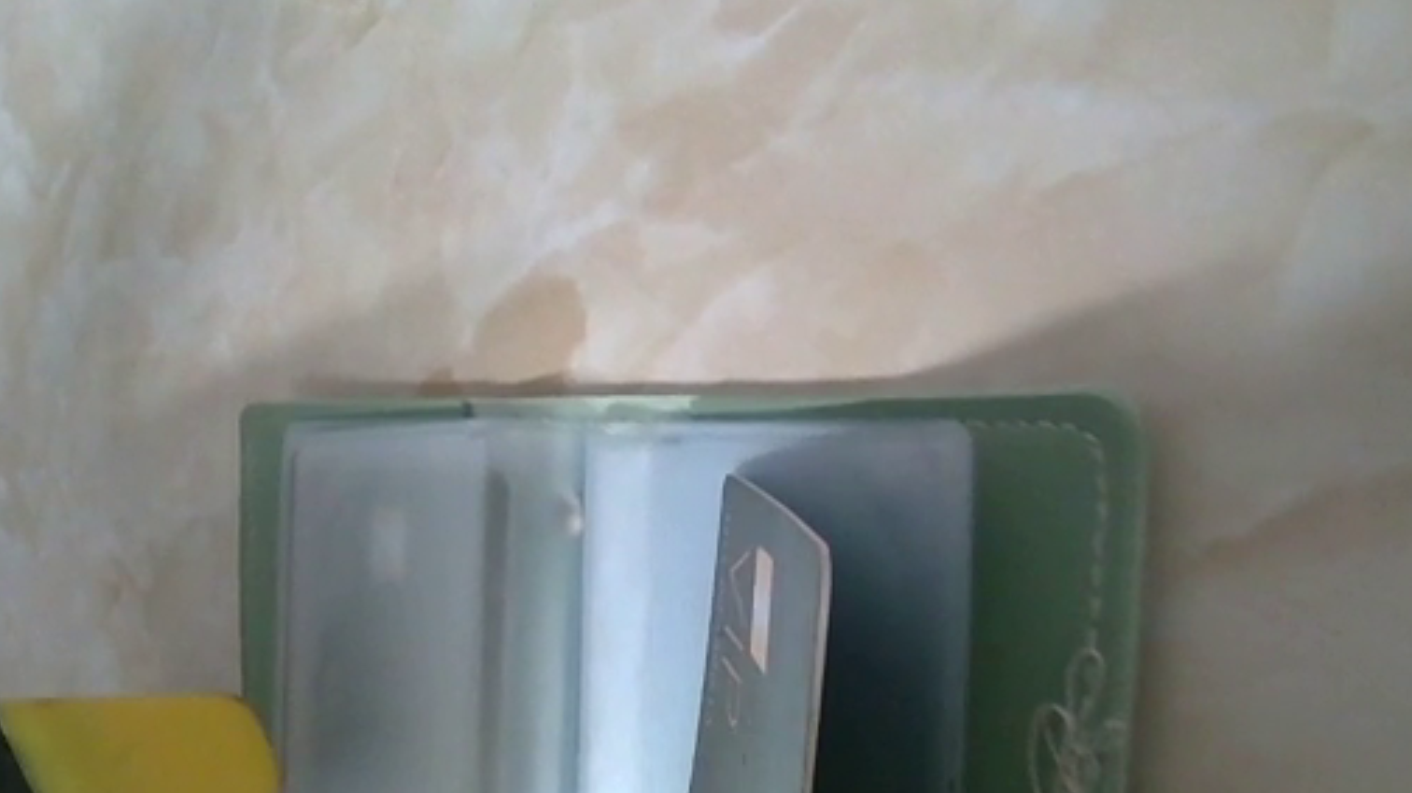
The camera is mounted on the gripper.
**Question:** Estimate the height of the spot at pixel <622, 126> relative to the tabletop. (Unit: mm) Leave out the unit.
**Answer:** 0

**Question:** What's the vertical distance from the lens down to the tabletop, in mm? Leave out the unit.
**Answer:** 103

